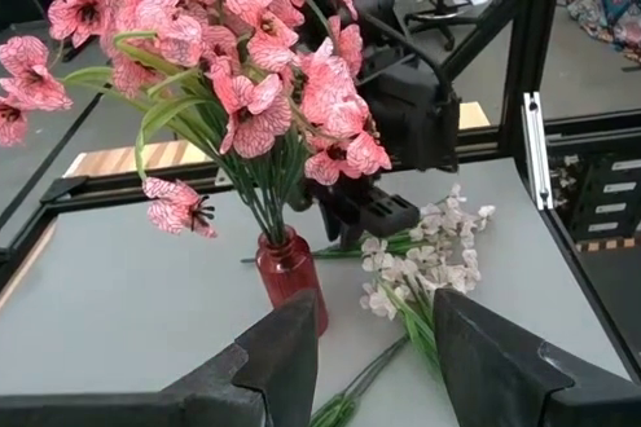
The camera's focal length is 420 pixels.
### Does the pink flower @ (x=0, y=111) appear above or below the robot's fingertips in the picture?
above

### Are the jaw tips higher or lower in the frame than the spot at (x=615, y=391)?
higher

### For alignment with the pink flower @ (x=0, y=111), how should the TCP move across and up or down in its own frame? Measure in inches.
left 6.6 inches, up 1.7 inches

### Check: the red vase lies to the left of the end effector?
yep

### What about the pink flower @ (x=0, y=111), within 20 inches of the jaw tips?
yep

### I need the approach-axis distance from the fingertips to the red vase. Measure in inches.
approximately 9.7 inches

